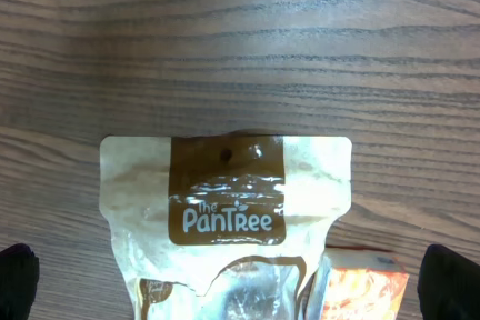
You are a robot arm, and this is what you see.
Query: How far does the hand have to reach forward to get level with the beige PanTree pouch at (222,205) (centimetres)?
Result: 10.3 cm.
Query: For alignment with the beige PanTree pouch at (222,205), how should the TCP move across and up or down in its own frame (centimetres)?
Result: Right: 0.1 cm, down: 5.7 cm.
